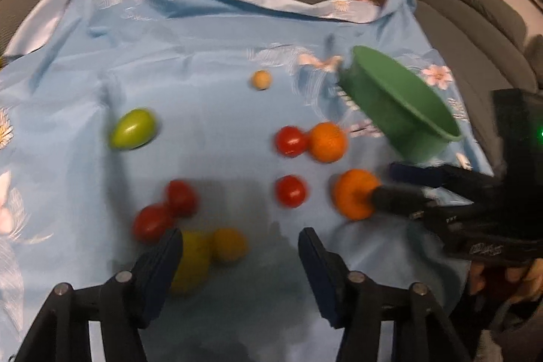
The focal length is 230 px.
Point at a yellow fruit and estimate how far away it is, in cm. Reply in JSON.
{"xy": [192, 261], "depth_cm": 12.8}
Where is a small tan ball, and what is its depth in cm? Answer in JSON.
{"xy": [261, 79], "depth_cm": 27.7}
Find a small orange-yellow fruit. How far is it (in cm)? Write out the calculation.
Location: (229, 245)
Edge pixels: (227, 227), (232, 262)
Size in the image = √((232 − 227)² + (262 − 227)²) = 35 px
True size ≈ 2.4 cm
Distance = focal length × true size / size in the image = 230 × 2.4 / 35 = 15.8 cm
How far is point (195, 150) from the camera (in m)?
0.211
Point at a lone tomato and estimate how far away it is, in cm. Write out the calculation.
Location: (291, 191)
Edge pixels: (275, 197), (307, 186)
Size in the image = √((307 − 275)² + (197 − 186)²) = 34 px
True size ≈ 2.8 cm
Distance = focal length × true size / size in the image = 230 × 2.8 / 34 = 18.9 cm
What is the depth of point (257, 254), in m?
0.163
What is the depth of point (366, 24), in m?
0.531
